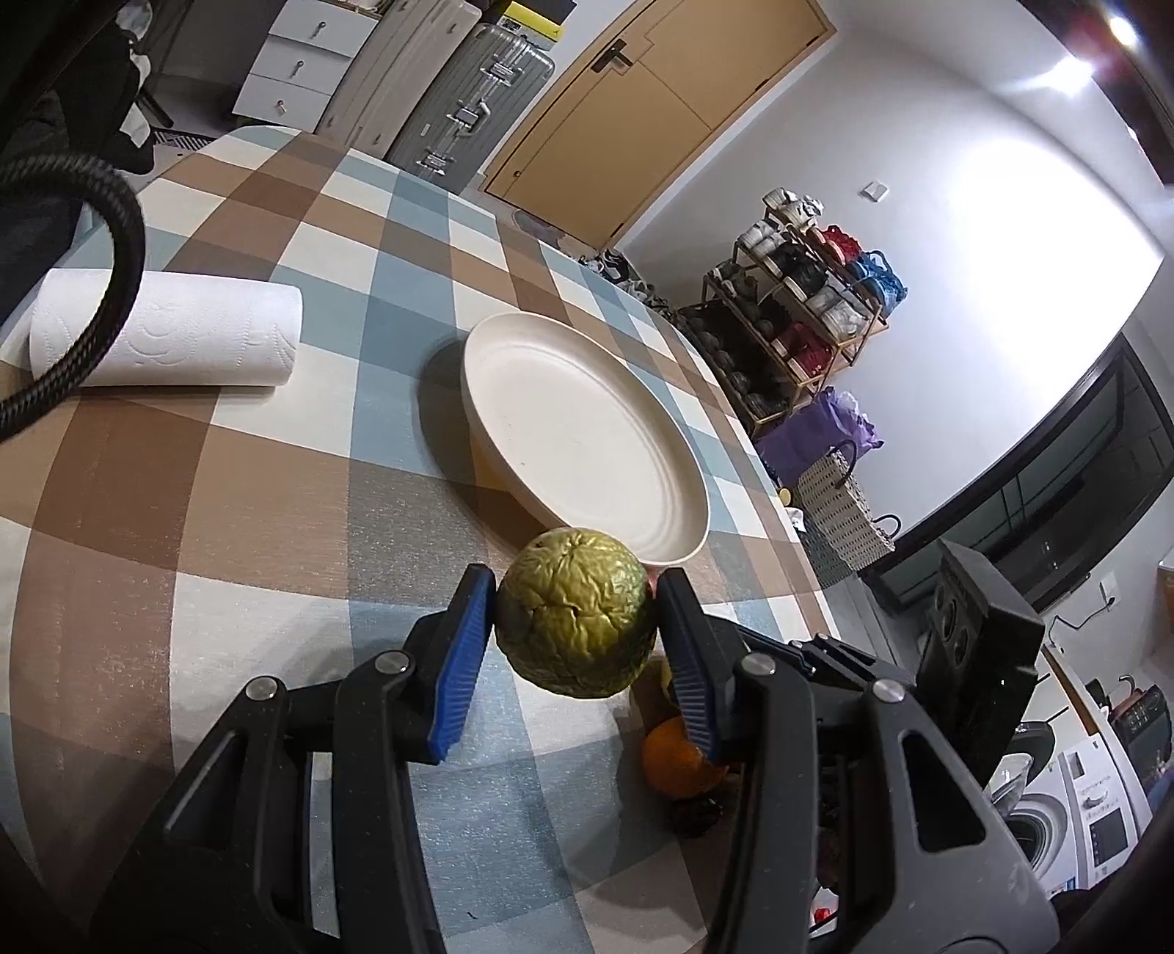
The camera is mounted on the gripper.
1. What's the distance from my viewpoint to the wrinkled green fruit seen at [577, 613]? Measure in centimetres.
I'd say 9.8 cm.
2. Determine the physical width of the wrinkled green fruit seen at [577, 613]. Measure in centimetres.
Around 3.9 cm across.
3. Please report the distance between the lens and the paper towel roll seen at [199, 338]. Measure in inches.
The depth is 4.0 in.
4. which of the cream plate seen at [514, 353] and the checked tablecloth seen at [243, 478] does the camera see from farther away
The cream plate is the more distant one.
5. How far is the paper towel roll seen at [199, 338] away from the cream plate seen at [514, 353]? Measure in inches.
~7.4 in
